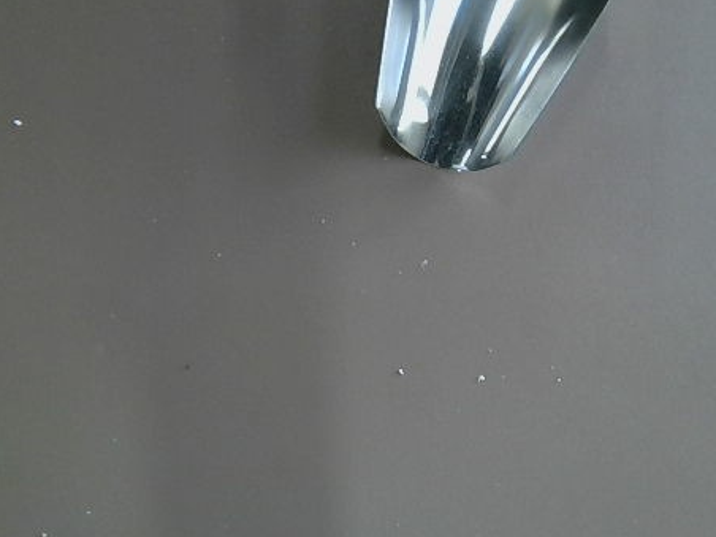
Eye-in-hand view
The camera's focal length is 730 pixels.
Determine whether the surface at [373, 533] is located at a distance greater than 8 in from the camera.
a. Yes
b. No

a

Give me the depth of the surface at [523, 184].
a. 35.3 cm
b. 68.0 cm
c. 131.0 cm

a

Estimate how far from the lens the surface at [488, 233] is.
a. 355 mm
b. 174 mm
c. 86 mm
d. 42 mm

a

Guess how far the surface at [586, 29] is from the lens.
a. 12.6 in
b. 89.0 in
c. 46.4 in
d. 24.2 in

a

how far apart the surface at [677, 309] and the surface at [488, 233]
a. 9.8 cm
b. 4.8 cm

a

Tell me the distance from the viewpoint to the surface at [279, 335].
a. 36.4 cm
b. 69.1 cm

a

